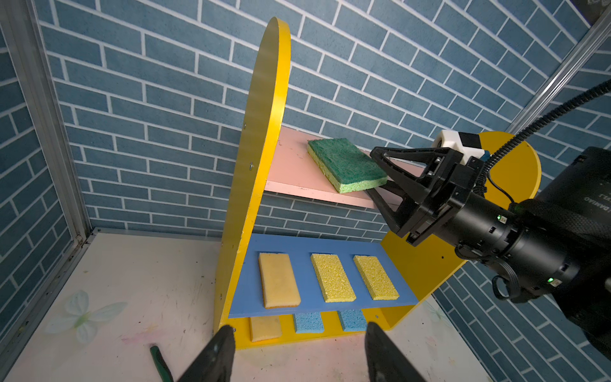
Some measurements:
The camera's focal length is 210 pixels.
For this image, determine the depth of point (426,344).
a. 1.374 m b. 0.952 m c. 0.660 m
c
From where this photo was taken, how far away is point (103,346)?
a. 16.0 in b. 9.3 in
a
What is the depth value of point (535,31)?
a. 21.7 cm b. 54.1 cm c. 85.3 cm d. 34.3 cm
b
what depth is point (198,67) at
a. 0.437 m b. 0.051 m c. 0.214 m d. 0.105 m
a
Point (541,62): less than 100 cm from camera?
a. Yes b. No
a
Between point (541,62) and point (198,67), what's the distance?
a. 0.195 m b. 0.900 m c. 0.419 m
b
